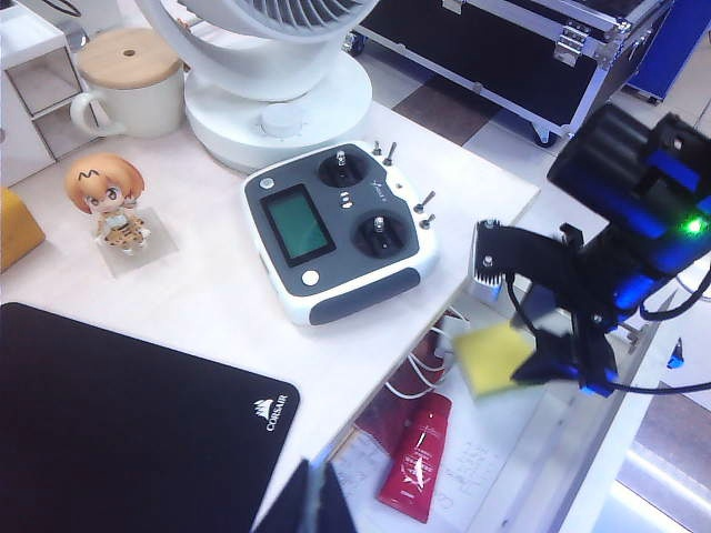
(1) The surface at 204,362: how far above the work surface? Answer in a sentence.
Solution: It's 0 millimetres up.
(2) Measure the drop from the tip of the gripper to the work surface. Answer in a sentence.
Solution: I'd estimate 289 millimetres.
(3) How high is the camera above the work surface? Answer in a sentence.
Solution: It's 388 millimetres up.
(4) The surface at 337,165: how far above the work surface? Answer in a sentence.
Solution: It's 58 millimetres up.
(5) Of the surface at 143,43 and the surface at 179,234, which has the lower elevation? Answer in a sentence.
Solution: It's the surface at 179,234.
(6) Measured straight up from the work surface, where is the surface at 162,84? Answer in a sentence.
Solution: It's 67 millimetres up.
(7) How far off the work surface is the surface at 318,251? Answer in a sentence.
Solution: Its height is 49 millimetres.
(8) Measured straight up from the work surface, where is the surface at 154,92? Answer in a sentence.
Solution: Its height is 61 millimetres.
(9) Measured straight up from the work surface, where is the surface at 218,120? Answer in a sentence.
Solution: Its height is 50 millimetres.
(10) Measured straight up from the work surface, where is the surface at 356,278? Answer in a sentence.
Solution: It's 50 millimetres up.
